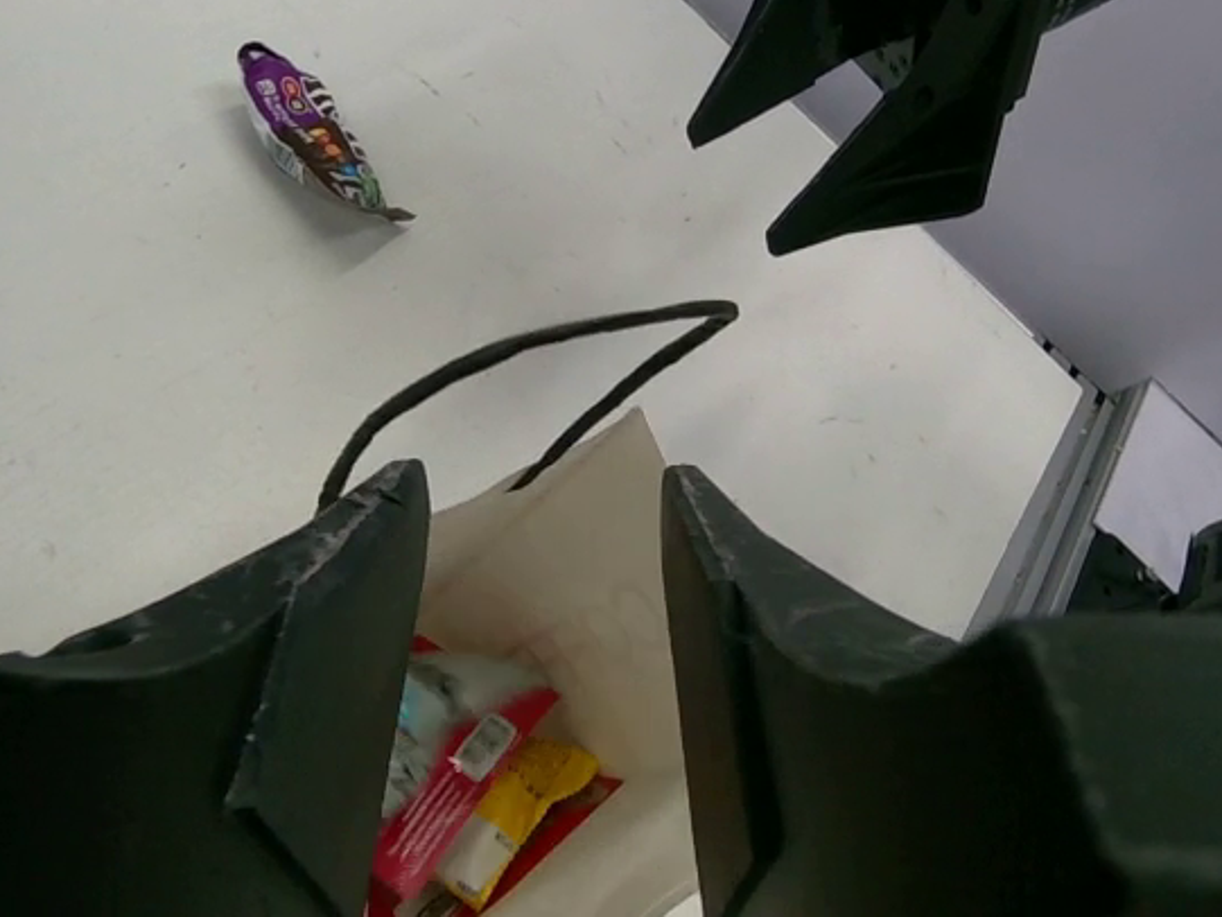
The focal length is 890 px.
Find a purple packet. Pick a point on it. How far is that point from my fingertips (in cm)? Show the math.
Where the fingertips would meet: at (540, 483), depth ≈ 14.9 cm
Purple packet: at (290, 105), depth ≈ 46.8 cm
Ahead = object depth − fingertip depth = 46.8 − 14.9 = 31.9 cm
Right of the fingertips ≈ -14.4 cm
Down from the fingertips ≈ -16.4 cm
Total distance = √(ahead² + right² + down²) = √(31.9² + (-14.4)² + (-16.4)²) = 38.7 cm
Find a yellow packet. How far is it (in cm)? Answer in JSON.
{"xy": [547, 771], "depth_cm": 29.2}
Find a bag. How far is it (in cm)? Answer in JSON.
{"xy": [540, 572], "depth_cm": 27.1}
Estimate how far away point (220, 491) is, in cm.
38.9
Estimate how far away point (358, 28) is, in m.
0.561
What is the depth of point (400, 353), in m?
0.460
